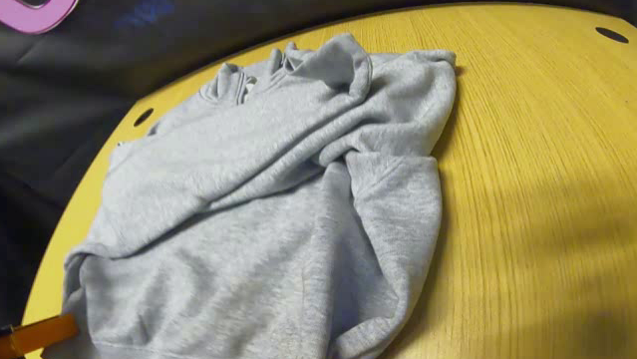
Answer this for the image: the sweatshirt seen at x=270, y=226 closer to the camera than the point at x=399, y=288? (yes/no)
No

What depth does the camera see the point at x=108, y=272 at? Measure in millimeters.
About 257 mm

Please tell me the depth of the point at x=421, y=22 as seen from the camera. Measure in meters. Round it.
About 0.40 m

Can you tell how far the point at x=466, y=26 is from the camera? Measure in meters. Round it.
About 0.36 m

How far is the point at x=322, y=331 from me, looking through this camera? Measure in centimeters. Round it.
About 13 cm

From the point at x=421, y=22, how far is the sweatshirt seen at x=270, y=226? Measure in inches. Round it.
About 16 in

